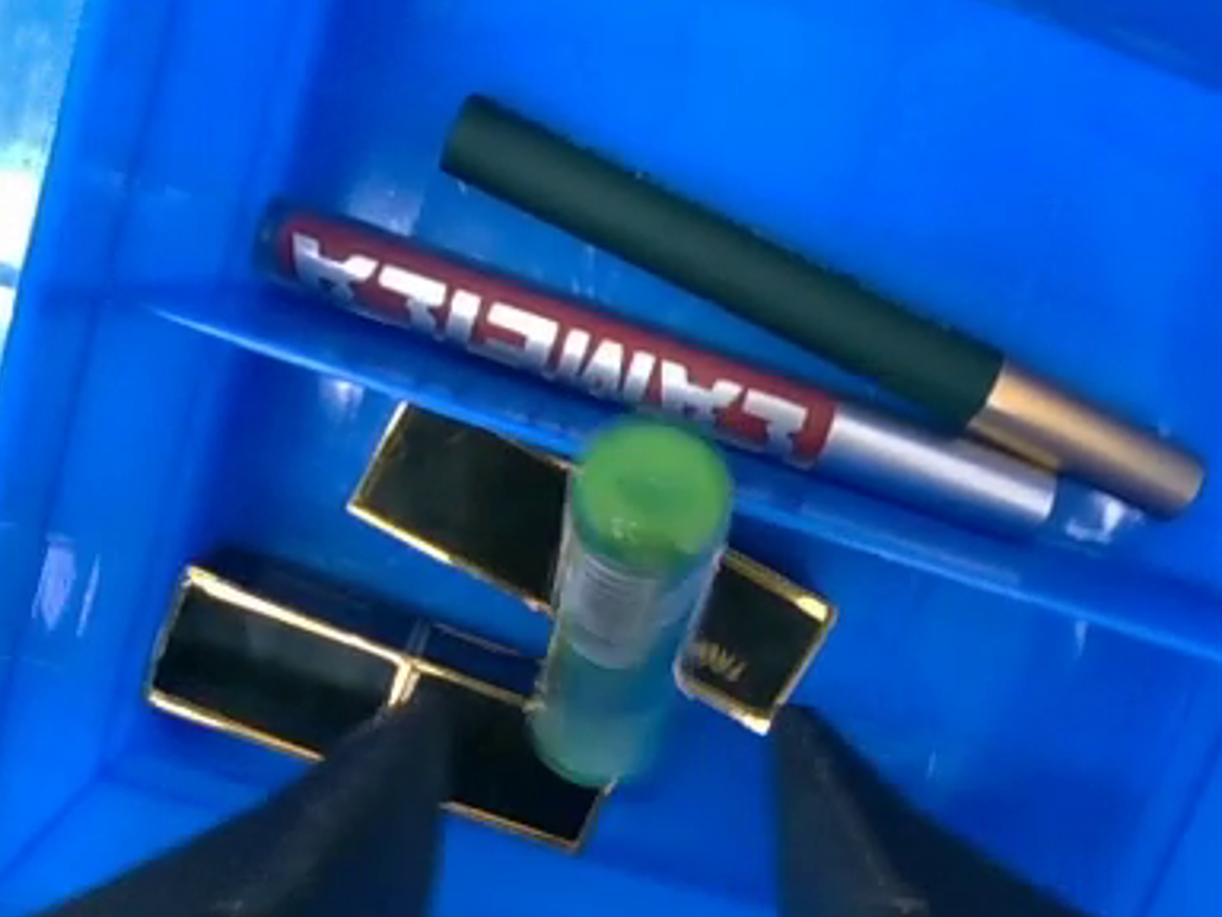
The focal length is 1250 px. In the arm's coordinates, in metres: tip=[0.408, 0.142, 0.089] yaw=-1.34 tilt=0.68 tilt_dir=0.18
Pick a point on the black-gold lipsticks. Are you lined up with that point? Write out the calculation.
Black-gold lipsticks: at (294, 660)
Where the gripper would land if it went straight down: (604, 606)
Gap right in the picture: about -0.047 m
Gap up in the picture: about -0.003 m
Picture right, in the arm's axes = (cos(yaw), sin(yaw)) = (cos(-1.34), sin(-1.34)) = (0.229, -0.973)
Picture up, in the arm's axes = (-sin(yaw), cos(yaw)) = (0.973, 0.229)
Move = gap right * picture right + gap up * picture up = -0.047 * (0.229, -0.973) + (-0.003) * (0.973, 0.229) = (-0.014, 0.045) m
New position = tip + move = (0.408, 0.142) + (-0.014, 0.045) = (0.394, 0.187) m
Length of the move = sqrt((-0.014)^2 + 0.045^2) = 0.047 m
Lined up (within 0.02 m)? 0.047 >= 0.02, so no
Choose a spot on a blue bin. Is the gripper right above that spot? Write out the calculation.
Blue bin: at (84, 294)
Where the gripper would land if it went straight down: (604, 606)
Gap right in the picture: about -0.056 m
Gap up in the picture: about 0.051 m
Picture right, in the arm's axes = (cos(yaw), sin(yaw)) = (cos(-1.34), sin(-1.34)) = (0.229, -0.973)
Picture up, in the arm's axes = (-sin(yaw), cos(yaw)) = (0.973, 0.229)
Move = gap right * picture right + gap up * picture up = -0.056 * (0.229, -0.973) + 0.051 * (0.973, 0.229) = (0.037, 0.066) m
New position = tip + move = (0.408, 0.142) + (0.037, 0.066) = (0.445, 0.208) m
Length of the move = sqrt(0.037^2 + 0.066^2) = 0.076 m
Lined up (within 0.02 m)? 0.076 >= 0.02, so no
